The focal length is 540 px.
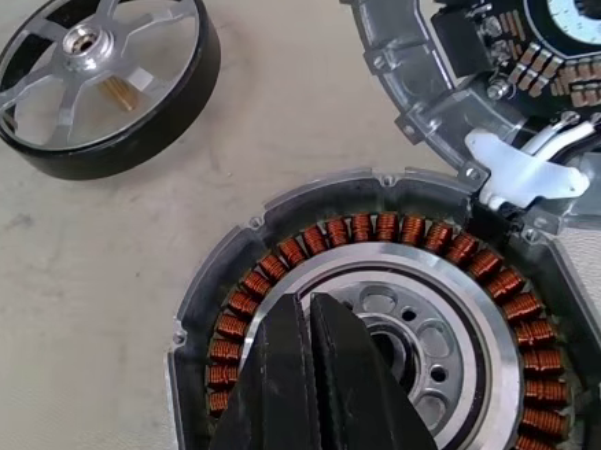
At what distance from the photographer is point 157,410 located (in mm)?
143

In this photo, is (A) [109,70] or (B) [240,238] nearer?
(B) [240,238]

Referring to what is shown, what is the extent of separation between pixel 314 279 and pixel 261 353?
0.051 m

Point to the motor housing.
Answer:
[523, 369]

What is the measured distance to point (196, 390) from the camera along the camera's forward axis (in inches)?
4.81

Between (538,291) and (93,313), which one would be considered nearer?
(538,291)

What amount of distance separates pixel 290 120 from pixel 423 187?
0.064 m

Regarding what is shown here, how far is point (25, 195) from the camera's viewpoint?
18.9 centimetres

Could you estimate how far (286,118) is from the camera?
0.180 m

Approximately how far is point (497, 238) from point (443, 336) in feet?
0.088

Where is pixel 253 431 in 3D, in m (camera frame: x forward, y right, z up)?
(0.067, -0.006, -0.026)

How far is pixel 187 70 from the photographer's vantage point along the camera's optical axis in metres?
0.165

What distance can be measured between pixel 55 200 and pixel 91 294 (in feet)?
0.140

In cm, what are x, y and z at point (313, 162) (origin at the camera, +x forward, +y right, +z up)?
(16.9, 0.4, 1.9)

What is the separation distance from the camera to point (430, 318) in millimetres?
117

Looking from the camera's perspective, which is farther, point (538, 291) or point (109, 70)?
point (109, 70)

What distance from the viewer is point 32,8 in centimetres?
24.1

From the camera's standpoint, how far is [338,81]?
182mm
